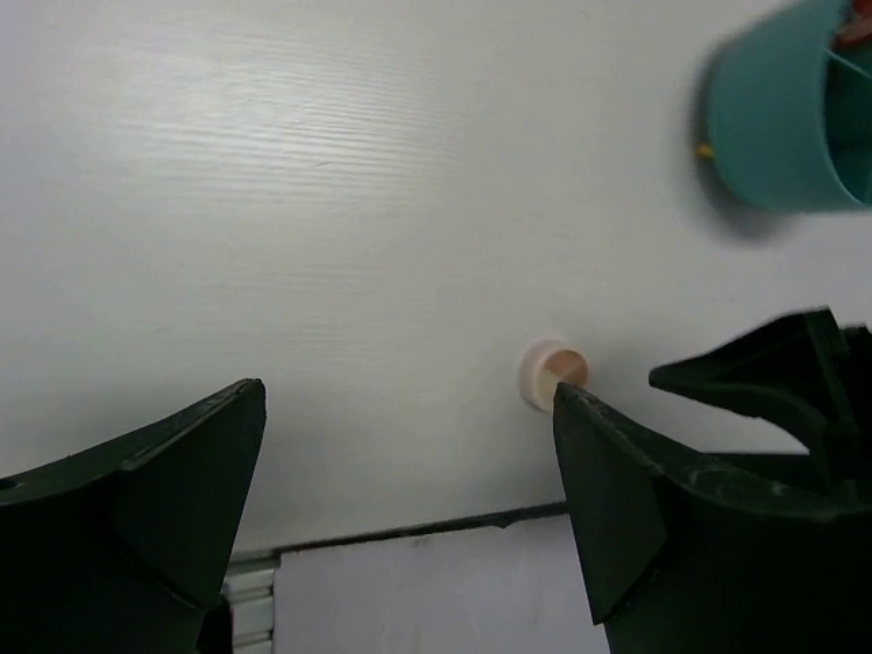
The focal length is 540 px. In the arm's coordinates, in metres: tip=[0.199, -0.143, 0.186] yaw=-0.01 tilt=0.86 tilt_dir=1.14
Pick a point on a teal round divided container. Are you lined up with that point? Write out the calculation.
Teal round divided container: at (770, 89)
Going straight down, the gripper lands at: (291, 328)
Error right in the image ~ 0.286 m
Error up in the image ~ 0.145 m
Image right, in the arm's axes = (cos(yaw), sin(yaw)) = (cos(-0.01), sin(-0.01)) = (1.000, -0.010)
Image up, in the arm's axes = (-sin(yaw), cos(yaw)) = (0.010, 1.000)
Move = error right * image right + error up * image up = 0.286 * (1.000, -0.010) + 0.145 * (0.010, 1.000) = (0.287, 0.142) m
New position = tip + move = (0.199, -0.143) + (0.287, 0.142) = (0.486, -0.001) m
Distance to move = sqrt(0.287**2 + 0.142**2) = 0.320 m
Lined up (within 0.02 m)? 0.320 >= 0.02, so no
